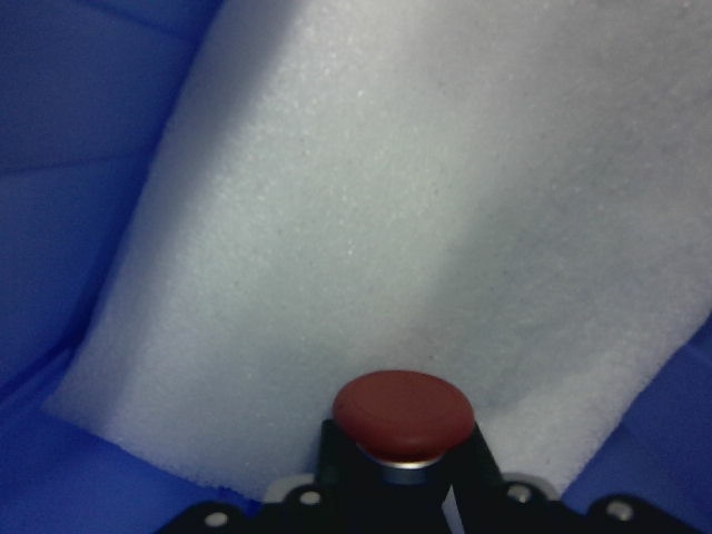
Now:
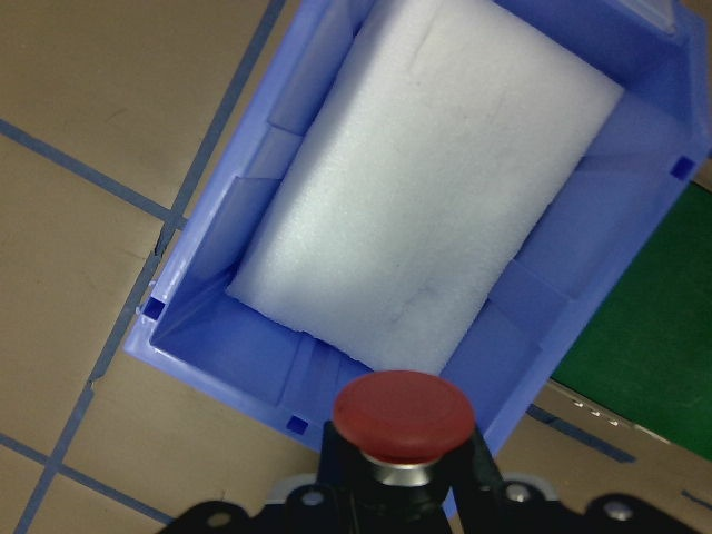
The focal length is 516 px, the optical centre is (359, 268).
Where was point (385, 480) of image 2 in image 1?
moved
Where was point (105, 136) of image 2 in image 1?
out of view
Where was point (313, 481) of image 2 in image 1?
on the gripper
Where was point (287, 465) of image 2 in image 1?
out of view
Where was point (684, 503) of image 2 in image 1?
out of view
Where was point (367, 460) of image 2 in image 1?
moved
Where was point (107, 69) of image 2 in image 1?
out of view
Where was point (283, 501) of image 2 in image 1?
on the gripper
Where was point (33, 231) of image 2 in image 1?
out of view
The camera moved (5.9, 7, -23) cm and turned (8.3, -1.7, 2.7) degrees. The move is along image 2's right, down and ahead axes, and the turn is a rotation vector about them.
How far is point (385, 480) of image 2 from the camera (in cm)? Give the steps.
Same point in image 1: it moved, so can't triangulate
Estimated depth ≈ 14.2 cm
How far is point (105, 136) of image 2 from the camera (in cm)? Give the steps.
Same point in image 1: out of view, so can't triangulate
Estimated depth ≈ 40.3 cm
